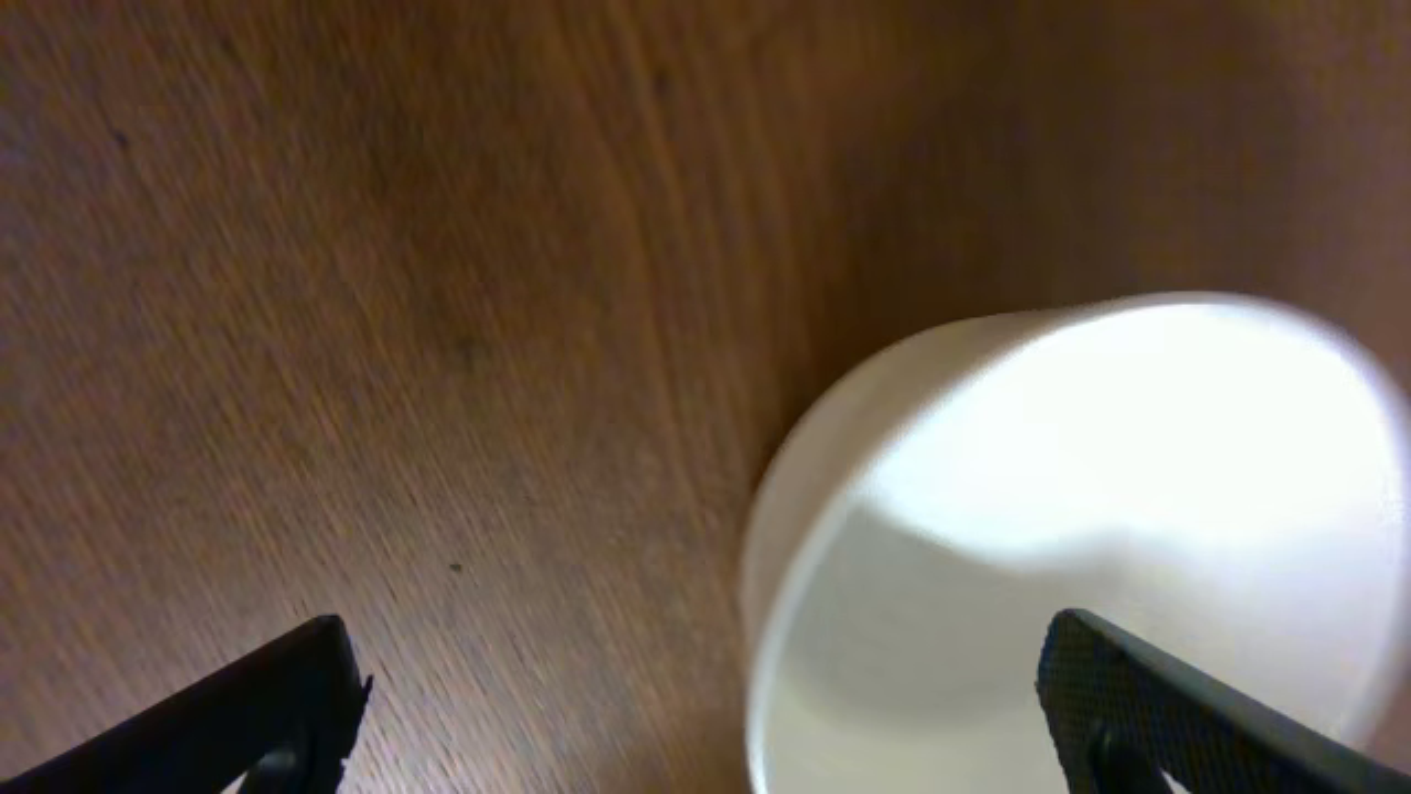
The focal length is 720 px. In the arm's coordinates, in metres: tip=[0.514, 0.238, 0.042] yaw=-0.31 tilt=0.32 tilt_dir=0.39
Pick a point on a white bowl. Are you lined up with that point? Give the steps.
White bowl: pixel (1103, 552)
Where the gripper would land: (645, 513)
Gap right in the picture ≈ 0.101 m
Gap up in the picture ≈ -0.015 m
Picture right, in the arm's axes = (cos(yaw), sin(yaw)) = (cos(-0.31), sin(-0.31)) = (0.952, -0.305)
Picture up, in the arm's axes = (-sin(yaw), cos(yaw)) = (0.305, 0.952)
Move = gap right * picture right + gap up * picture up = 0.101 * (0.952, -0.305) + (-0.015) * (0.305, 0.952) = (0.092, -0.045) m
Target = tip + move = (0.514, 0.238) + (0.092, -0.045) = (0.606, 0.193) m
Length of the move = sqrt(0.092^2 + (-0.045)^2) = 0.102 m
Lined up (within 0.02 m)? 0.102 >= 0.02, so no
